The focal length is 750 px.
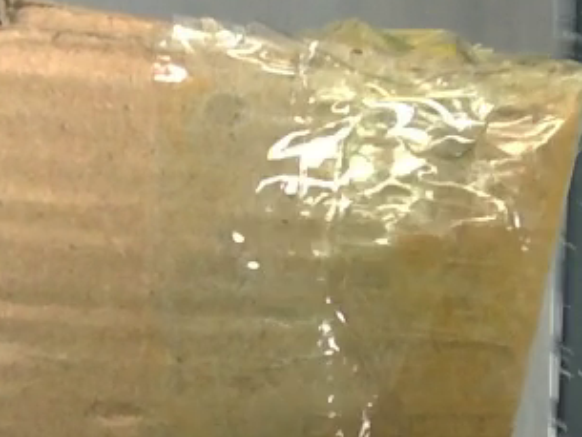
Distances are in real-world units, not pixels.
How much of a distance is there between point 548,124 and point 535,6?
291mm

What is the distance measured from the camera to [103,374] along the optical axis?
0.074 metres

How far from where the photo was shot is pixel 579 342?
32.5cm

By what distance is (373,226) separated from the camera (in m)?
0.076

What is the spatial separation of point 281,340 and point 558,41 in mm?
304

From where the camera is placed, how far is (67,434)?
73 mm

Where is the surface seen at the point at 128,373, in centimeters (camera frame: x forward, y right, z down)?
(7.4, -1.6, 1.6)

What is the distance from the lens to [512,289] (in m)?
0.078

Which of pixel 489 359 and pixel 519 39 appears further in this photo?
pixel 519 39

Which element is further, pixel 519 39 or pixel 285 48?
pixel 519 39

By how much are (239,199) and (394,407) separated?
0.089 ft

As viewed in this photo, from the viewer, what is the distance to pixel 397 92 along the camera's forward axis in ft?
0.251

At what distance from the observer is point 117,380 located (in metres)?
0.074

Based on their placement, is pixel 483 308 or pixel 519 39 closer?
pixel 483 308

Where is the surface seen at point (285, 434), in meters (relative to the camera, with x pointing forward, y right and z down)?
(0.077, -0.001, 0.023)

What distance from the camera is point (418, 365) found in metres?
0.078

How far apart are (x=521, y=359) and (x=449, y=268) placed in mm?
13

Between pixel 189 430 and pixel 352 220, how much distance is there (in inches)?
1.07

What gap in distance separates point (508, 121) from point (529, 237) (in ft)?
0.039

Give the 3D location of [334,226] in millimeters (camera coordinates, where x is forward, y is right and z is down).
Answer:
(76, 4, 1)

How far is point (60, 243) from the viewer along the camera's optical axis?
7.2 centimetres
